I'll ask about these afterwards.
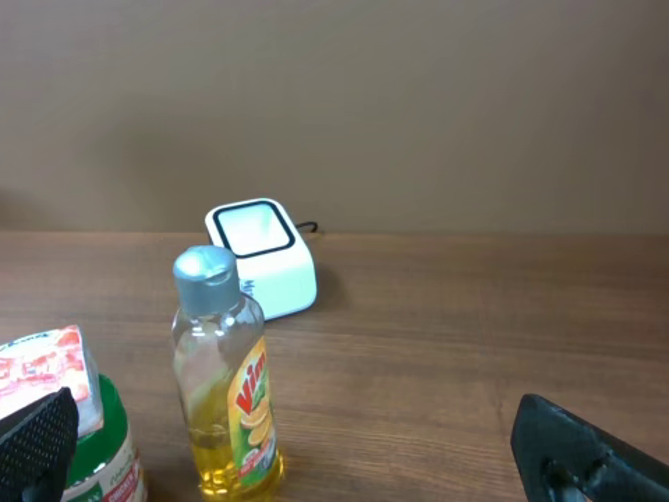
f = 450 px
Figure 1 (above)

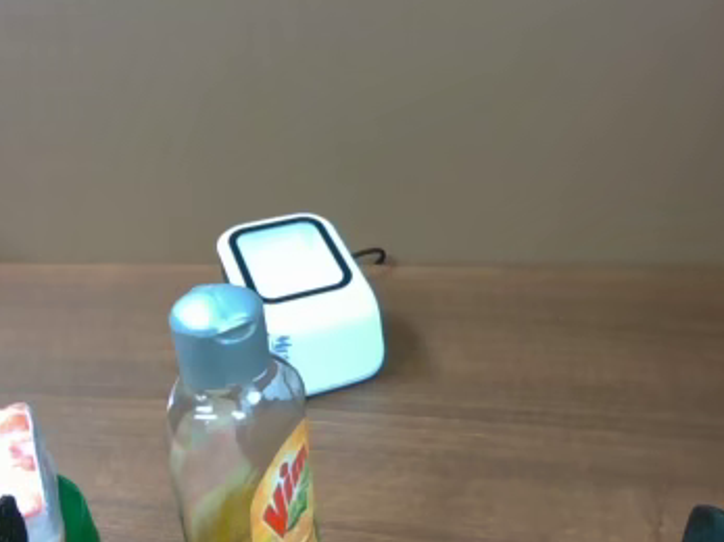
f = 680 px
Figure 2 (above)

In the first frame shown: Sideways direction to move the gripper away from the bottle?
right
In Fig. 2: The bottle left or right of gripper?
left
